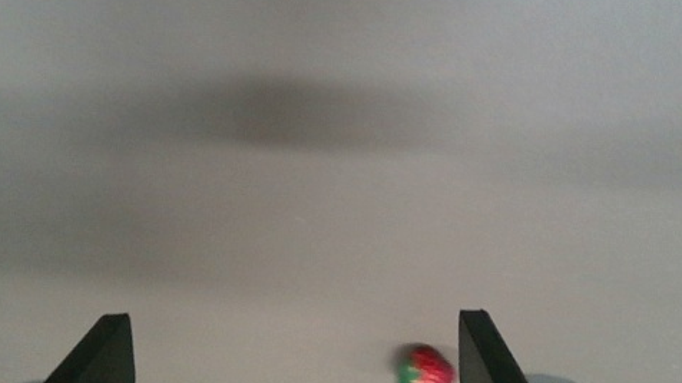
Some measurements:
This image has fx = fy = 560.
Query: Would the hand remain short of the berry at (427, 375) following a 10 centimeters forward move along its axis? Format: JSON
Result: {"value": true}
